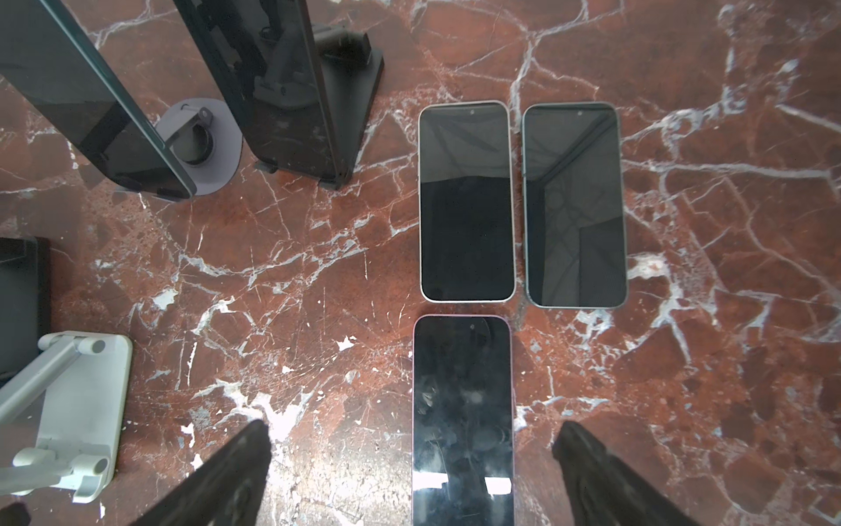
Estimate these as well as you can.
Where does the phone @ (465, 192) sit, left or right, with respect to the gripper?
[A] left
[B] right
B

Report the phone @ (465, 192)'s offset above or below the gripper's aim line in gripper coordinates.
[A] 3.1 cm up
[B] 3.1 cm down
A

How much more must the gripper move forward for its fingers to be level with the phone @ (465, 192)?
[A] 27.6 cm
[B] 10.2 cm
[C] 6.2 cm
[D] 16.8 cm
D

